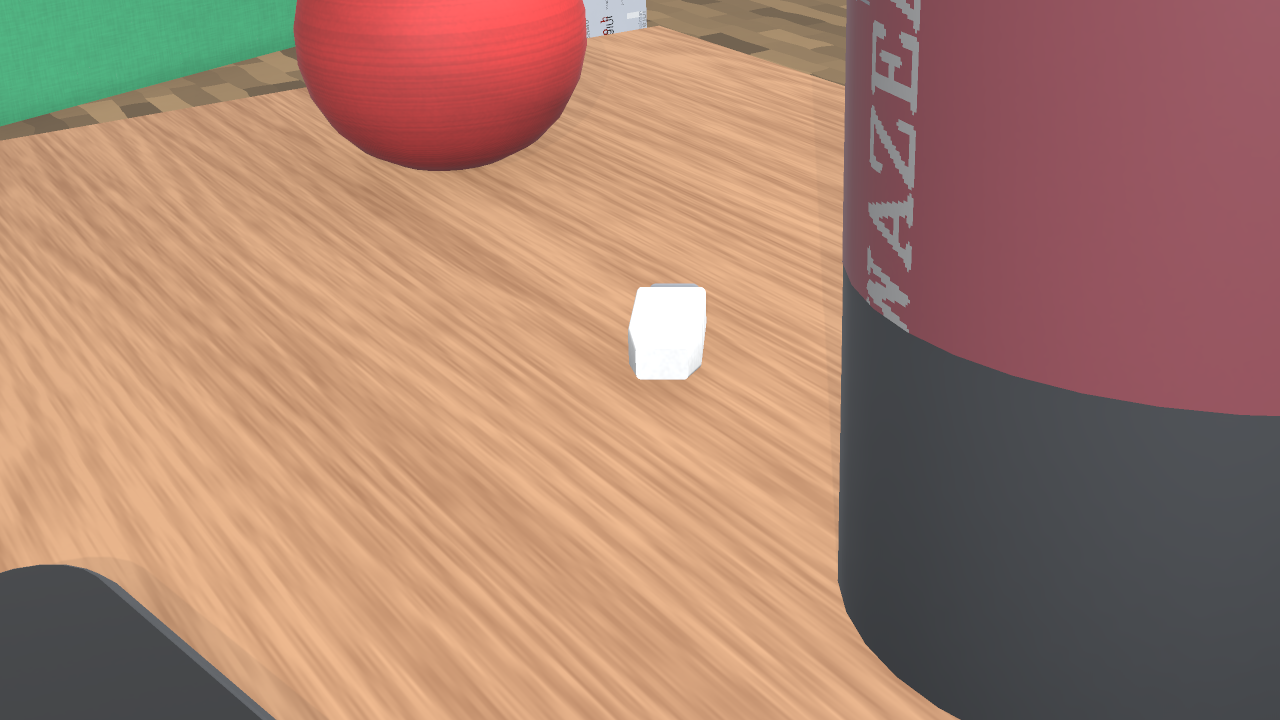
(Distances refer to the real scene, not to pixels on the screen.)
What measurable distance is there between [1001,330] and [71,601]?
10.4 cm

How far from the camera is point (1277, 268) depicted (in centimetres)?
13.3

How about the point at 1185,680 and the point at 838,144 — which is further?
the point at 838,144

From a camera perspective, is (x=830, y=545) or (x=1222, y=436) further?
(x=830, y=545)

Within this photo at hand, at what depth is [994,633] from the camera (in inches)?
6.27

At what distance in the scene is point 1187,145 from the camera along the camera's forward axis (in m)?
0.131

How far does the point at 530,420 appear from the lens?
0.765ft

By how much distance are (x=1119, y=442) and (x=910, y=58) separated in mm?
39

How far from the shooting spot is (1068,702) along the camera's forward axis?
0.157 metres

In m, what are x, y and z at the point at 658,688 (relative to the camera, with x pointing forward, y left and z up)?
(0.173, -0.002, -0.035)

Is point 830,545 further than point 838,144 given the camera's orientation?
No

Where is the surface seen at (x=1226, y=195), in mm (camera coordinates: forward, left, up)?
(132, -47, 13)

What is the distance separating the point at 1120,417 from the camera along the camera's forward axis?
143 mm

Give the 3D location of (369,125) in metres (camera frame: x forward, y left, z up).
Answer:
(0.320, 0.053, 0.046)

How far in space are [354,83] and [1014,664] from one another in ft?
0.652

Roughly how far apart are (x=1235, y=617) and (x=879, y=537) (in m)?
0.038

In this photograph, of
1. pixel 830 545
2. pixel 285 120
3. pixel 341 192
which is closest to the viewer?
pixel 830 545

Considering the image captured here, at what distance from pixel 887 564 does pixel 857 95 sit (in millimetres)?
49

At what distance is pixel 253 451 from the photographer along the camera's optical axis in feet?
0.746

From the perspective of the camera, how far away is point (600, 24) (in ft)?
8.225

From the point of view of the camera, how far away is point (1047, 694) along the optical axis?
158 millimetres

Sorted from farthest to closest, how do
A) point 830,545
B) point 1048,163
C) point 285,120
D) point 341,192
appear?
point 285,120, point 341,192, point 830,545, point 1048,163
